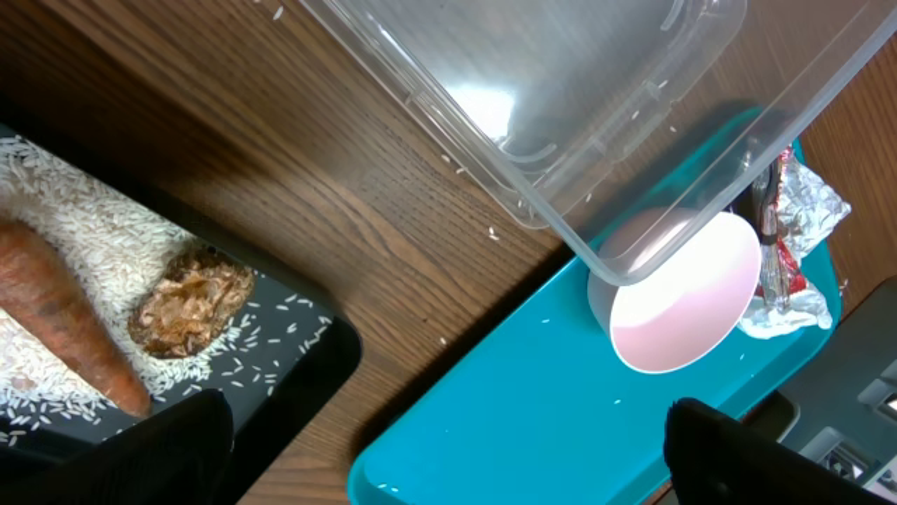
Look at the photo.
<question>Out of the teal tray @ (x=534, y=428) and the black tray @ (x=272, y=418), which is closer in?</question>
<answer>The black tray is closer.</answer>
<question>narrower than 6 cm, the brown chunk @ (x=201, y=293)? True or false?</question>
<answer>True</answer>
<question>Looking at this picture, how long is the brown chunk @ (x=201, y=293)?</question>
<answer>Around 6.3 cm, longest side.</answer>
